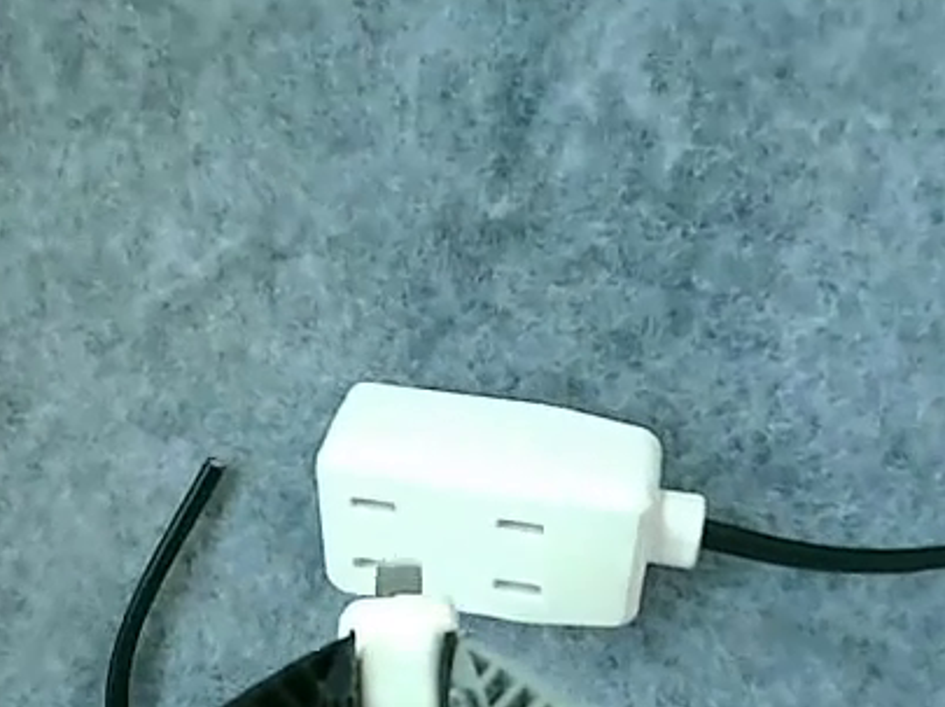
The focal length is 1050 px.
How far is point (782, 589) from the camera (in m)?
0.170
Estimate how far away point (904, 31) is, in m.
0.147
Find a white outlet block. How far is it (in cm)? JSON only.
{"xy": [488, 512], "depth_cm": 14.2}
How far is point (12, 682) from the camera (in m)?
0.208
